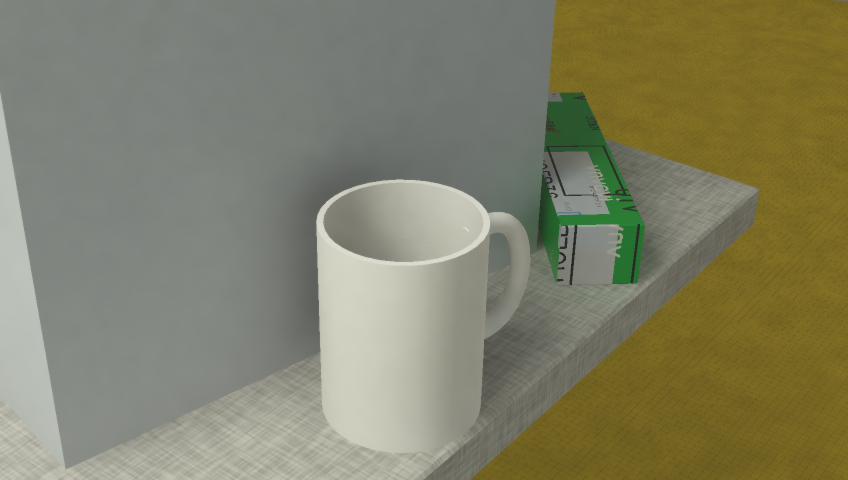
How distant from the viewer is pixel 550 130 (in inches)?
30.21

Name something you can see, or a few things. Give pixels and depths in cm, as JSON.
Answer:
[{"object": "mug", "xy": [408, 311], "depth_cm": 51.7}]

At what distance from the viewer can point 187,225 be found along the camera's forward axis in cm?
53.4

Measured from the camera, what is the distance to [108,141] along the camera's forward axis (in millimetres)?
490

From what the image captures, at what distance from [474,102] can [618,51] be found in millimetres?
2277

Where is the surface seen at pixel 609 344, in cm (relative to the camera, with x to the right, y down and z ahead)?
(10.3, 5.8, 67.0)

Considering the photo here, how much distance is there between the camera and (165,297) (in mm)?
542

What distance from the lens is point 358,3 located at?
0.55 meters

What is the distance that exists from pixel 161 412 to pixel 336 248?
0.415 feet

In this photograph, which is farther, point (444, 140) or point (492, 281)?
point (492, 281)

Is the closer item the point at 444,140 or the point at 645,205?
the point at 444,140

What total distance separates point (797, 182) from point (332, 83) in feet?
6.15

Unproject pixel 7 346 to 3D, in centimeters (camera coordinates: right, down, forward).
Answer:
(-19.0, 4.9, 55.1)

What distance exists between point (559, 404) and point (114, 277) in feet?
4.04

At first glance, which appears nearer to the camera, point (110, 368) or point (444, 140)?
point (110, 368)

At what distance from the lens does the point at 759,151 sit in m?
2.39

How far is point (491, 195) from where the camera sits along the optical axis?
0.67 metres

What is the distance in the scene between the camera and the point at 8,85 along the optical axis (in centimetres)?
45.1
